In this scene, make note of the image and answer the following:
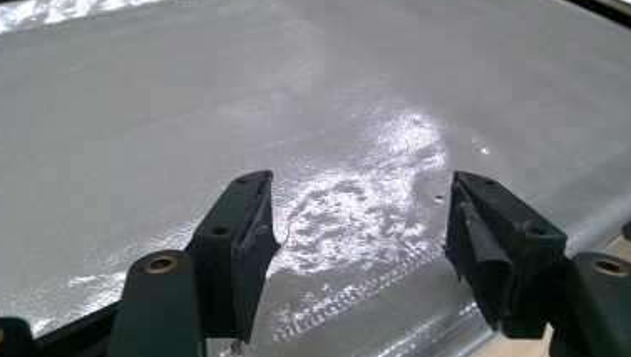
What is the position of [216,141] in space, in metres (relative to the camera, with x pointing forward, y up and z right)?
(0.296, 0.030, -0.079)

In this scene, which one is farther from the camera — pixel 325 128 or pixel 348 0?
pixel 348 0

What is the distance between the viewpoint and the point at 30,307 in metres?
0.211

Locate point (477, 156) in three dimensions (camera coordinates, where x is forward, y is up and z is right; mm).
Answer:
(276, 17, 126)

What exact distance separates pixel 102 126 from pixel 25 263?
0.415 ft

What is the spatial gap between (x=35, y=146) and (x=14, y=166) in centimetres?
2.2

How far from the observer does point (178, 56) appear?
0.379 meters

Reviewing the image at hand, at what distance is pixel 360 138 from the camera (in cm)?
29.0

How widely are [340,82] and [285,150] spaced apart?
0.330 feet

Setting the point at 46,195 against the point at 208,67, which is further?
the point at 208,67

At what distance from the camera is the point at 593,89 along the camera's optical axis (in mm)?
331

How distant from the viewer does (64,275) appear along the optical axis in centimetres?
22.3

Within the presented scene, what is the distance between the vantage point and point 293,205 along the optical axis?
24.8 cm

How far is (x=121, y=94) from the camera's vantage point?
1.113 feet

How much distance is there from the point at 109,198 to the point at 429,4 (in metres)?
0.412

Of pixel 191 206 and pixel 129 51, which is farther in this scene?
pixel 129 51

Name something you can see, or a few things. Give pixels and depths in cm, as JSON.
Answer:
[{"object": "glossy sheet", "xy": [230, 106], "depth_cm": 32.4}]

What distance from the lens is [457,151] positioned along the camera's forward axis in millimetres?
279
